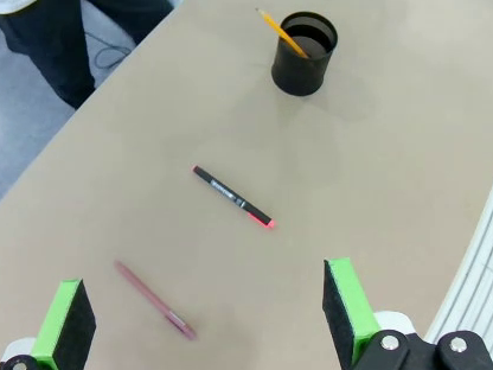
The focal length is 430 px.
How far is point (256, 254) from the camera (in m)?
0.55
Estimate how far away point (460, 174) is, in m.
0.58
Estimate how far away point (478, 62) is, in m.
0.65
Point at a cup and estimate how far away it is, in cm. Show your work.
Location: (299, 75)
Edge pixels: (295, 96), (313, 13)
Span in the image = sqrt((313 - 295)^2 + (96 - 13)^2) = 85 px
Physical span: about 12.6 cm
Distance = focal length * physical span / span in the image = 430 * 12.6 / 85 = 63.7 cm
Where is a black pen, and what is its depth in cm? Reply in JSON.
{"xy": [249, 208], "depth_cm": 56.8}
